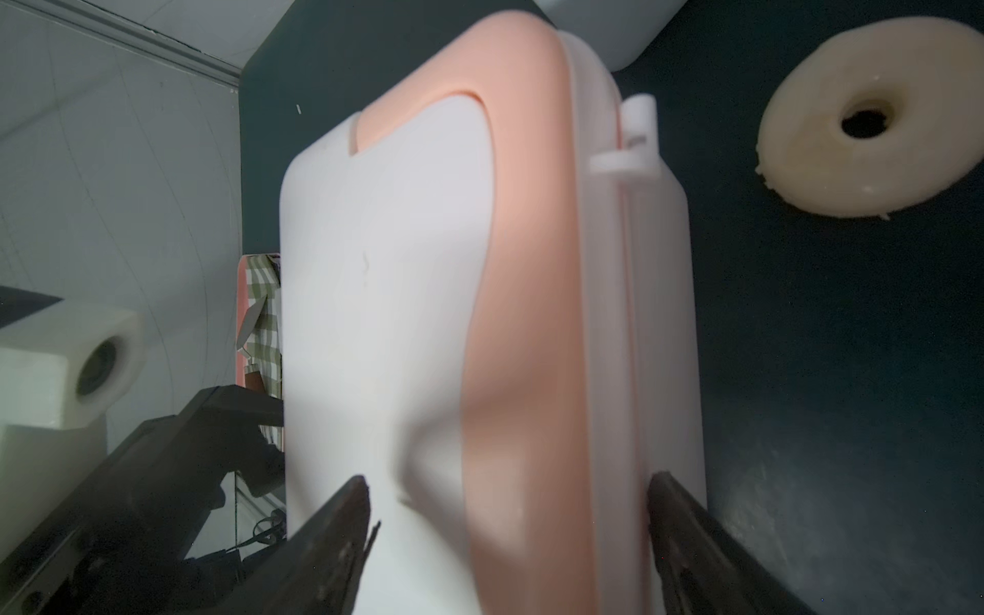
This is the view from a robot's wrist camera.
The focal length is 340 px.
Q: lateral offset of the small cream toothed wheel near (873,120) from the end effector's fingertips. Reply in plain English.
It comes to 6 inches to the right.
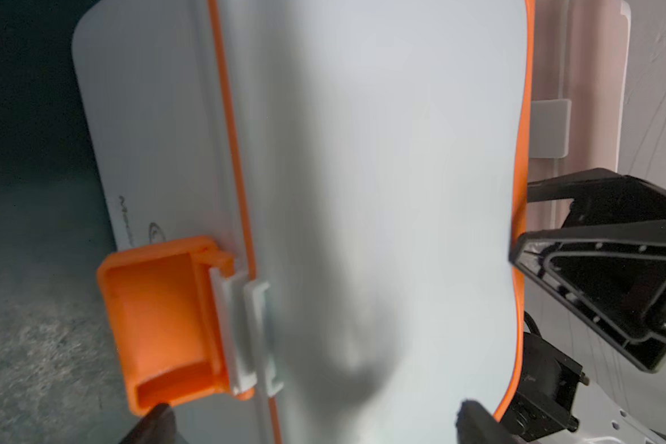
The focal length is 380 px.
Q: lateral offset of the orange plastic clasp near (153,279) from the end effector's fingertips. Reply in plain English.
It comes to 2 inches to the left.
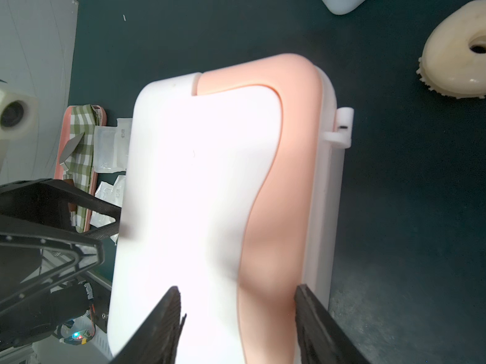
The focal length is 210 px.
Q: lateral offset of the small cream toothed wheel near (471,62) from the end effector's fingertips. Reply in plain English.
It comes to 7 inches to the right.
